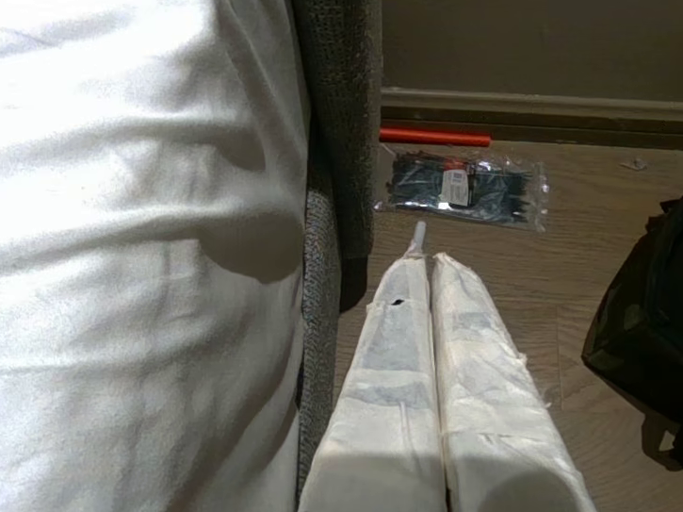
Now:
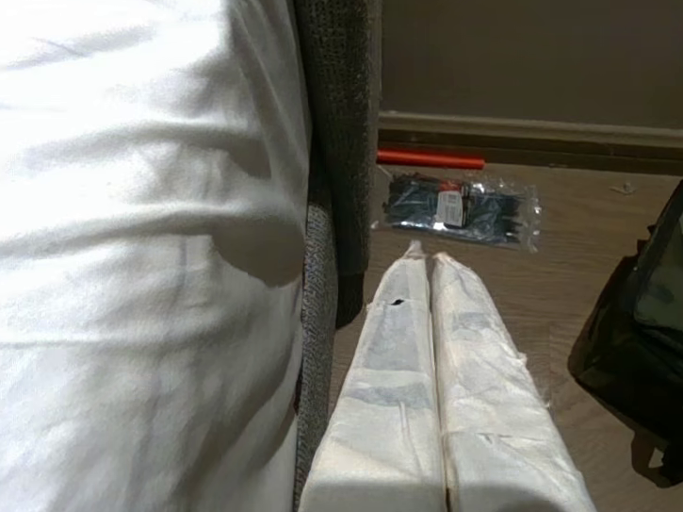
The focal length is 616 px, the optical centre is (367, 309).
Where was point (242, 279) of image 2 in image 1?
[234, 281]
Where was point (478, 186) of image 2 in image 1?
[484, 164]
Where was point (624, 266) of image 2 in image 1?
[635, 250]
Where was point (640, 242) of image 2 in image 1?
[651, 221]
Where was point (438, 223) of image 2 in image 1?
[443, 203]
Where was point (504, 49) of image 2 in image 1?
[511, 21]
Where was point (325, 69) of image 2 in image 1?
[322, 49]
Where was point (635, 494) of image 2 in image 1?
[645, 477]
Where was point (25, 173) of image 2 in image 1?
out of view
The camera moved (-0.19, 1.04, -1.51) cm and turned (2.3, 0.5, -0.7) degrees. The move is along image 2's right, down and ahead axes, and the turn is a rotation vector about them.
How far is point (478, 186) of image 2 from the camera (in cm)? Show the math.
Same point in image 1: (484, 164)
Lens distortion: small
Without the rotation = (484, 164) rotated by (-2.3, -0.5, 0.7) degrees = (479, 191)
Parallax in y = 191 - 186 = 5 px, too small to triangulate
Depth ~ 84.1 cm
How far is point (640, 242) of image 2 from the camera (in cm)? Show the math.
Same point in image 1: (651, 221)
Lens distortion: small
Without the rotation = (651, 221) rotated by (-2.3, -0.5, 0.7) degrees = (644, 250)
Parallax in y = 250 - 242 = 8 px, too small to triangulate
Depth ~ 81.0 cm
